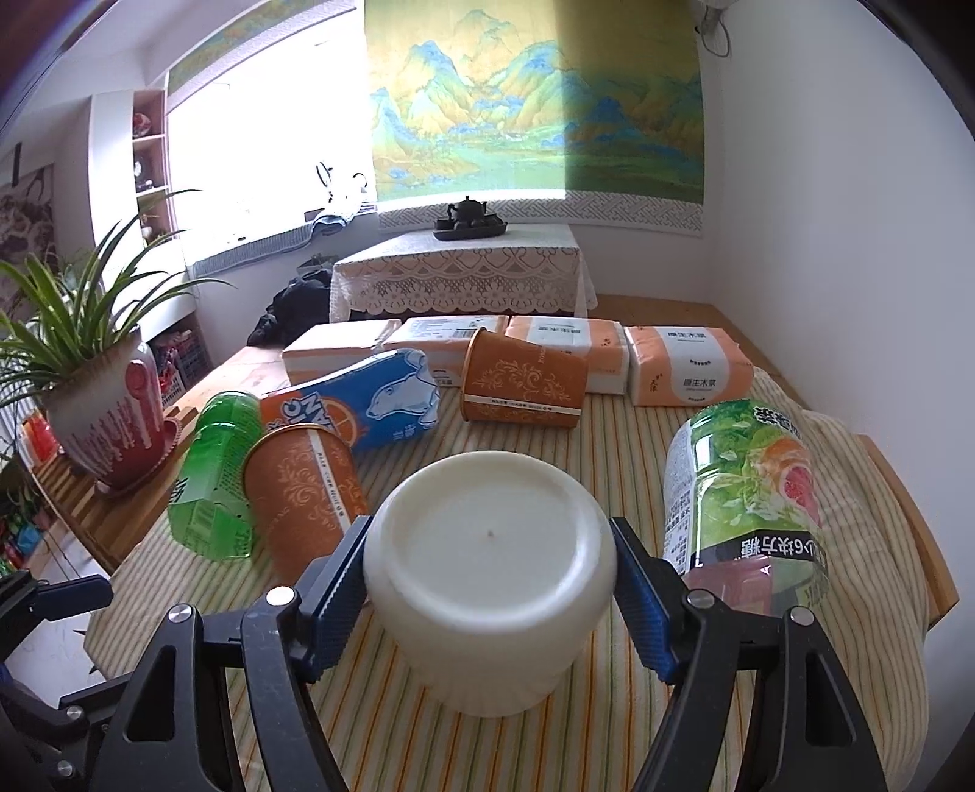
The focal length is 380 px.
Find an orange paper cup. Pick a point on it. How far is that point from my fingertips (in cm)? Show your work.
Where the fingertips would meet: at (492, 525), depth ≈ 12.9 cm
Orange paper cup: at (516, 381), depth ≈ 26.0 cm
Ahead = object depth - fingertip depth = 26.0 - 12.9 = 13.1 cm
Right of the fingertips ≈ 1.8 cm
Down from the fingertips ≈ -6.5 cm
Distance = √(ahead² + right² + down²) = √(13.1² + 1.8² + (-6.5)²) = 14.7 cm
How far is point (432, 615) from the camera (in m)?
0.078
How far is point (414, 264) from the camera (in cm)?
96.7
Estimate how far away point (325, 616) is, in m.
0.073
